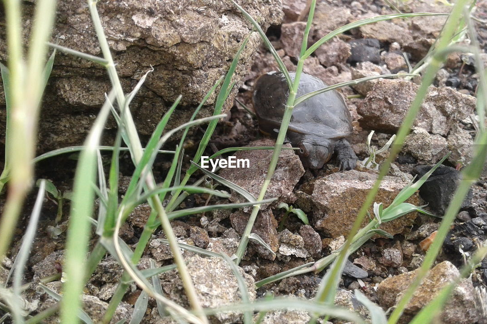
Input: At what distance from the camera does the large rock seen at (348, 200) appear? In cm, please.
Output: 65.0 cm.
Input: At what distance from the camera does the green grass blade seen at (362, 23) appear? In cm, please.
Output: 53.4 cm.
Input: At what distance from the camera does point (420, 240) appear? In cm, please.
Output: 64.1 cm.
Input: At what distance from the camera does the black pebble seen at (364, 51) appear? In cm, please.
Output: 93.4 cm.
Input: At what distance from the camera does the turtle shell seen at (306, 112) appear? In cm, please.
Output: 88.3 cm.
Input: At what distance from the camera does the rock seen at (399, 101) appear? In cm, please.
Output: 76.8 cm.
